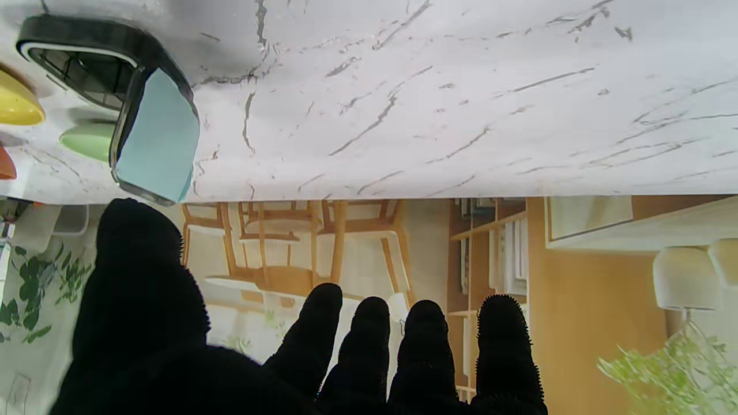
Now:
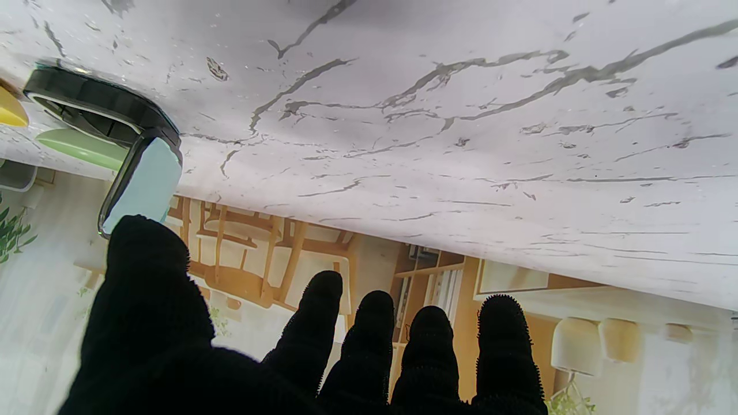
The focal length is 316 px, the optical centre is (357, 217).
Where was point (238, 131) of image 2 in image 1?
[248, 52]
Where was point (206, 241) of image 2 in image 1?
[250, 244]
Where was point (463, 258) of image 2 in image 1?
[525, 203]
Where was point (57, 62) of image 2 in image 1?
[43, 5]
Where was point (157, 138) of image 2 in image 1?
[158, 70]
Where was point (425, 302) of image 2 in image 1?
[490, 263]
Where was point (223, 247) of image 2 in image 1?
[267, 247]
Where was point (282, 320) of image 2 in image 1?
hidden
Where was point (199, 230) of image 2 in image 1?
[241, 235]
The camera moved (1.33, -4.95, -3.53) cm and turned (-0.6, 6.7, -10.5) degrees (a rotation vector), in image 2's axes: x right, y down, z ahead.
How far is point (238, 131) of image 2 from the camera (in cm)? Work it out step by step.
Match in image 1: (248, 52)
Lens distortion: small
Without the rotation = (248, 52) rotated by (0.6, -6.7, 10.5) degrees = (239, 19)
Shift in y = 19 − 131 = -112 px
Pixels from centre = 19 − 217 = -198 px
Depth = (focal length × move down − pixels from centre × move ahead) ÷ shift = (316 × (-4.95) − (-198) × (-3.53)) ÷ (-112) = (-1564.2 − 698.94) ÷ (-112) = -2263.14 ÷ (-112) = 20.2 cm
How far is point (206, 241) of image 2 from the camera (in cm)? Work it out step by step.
Match in image 1: (250, 244)
Lens distortion: small
Without the rotation = (250, 244) rotated by (0.6, -6.7, 10.5) degrees = (204, 218)
Shift in y = 218 − 241 = -23 px
Pixels from centre = 218 − 217 = 1 px
Depth = (focal length × move down − pixels from centre × move ahead) ÷ shift = (316 × (-4.95) − 1 × (-3.53)) ÷ (-23) = (-1564.2 − (-3.53)) ÷ (-23) = -1560.67 ÷ (-23) = 67.9 cm
